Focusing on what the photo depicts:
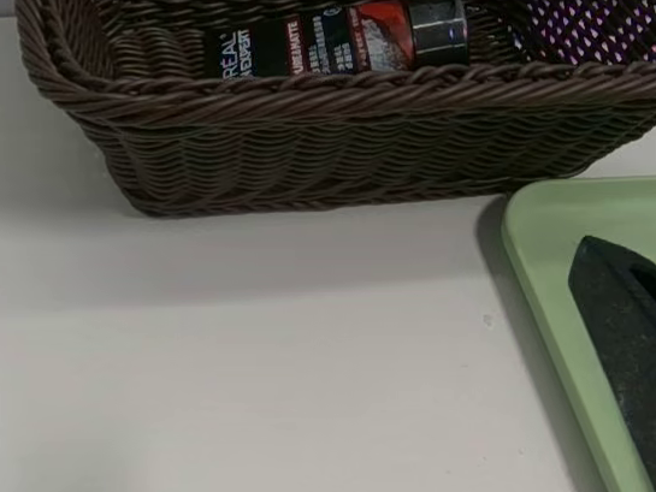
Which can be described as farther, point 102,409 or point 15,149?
point 15,149

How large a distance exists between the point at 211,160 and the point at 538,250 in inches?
6.31

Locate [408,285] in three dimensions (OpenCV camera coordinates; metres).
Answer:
(0.034, 0.018, 0.352)

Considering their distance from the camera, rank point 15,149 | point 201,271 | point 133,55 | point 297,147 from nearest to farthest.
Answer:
1. point 297,147
2. point 201,271
3. point 15,149
4. point 133,55

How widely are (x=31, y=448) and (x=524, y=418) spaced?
7.58 inches

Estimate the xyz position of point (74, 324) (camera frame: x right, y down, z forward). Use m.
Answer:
(-0.106, 0.032, 0.311)

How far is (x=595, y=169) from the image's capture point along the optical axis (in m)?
0.422

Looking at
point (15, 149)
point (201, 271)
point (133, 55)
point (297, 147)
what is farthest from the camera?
point (133, 55)

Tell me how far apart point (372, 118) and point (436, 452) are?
0.129 m

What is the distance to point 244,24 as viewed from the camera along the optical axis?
17.35 inches

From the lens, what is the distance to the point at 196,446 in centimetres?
28.7

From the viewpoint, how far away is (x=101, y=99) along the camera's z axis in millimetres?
254

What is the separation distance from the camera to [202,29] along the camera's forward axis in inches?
17.02

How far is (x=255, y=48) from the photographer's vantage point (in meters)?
0.389

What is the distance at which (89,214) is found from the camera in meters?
0.349

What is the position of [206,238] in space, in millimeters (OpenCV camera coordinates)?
(-56, -3, 351)

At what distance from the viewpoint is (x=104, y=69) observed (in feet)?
1.243

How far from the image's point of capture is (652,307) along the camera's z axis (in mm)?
107

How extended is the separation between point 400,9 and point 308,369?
181 millimetres

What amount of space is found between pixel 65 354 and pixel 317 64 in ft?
0.588

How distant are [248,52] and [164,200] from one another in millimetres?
97

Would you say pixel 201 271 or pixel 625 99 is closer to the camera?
pixel 625 99
